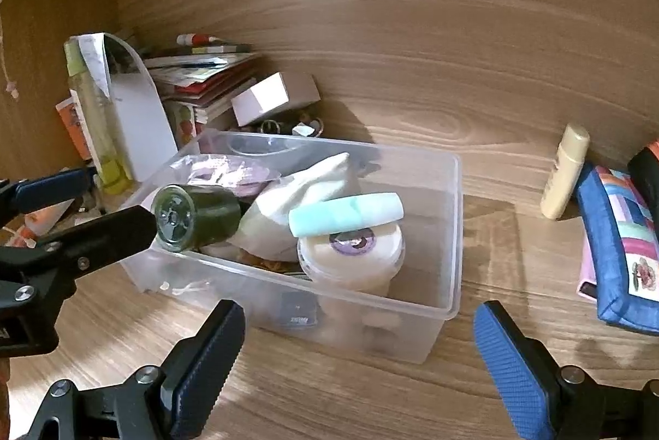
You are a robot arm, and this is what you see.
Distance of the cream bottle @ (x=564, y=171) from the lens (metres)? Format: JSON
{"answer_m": 0.278}
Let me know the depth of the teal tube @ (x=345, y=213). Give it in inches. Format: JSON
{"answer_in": 8.0}
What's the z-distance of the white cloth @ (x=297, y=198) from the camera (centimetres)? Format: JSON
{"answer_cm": 22.0}
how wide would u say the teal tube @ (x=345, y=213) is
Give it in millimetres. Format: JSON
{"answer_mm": 21}
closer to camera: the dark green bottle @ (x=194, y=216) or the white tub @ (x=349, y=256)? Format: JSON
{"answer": "dark green bottle"}
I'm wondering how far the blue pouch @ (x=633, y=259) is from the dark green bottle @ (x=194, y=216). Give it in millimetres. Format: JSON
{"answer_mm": 300}
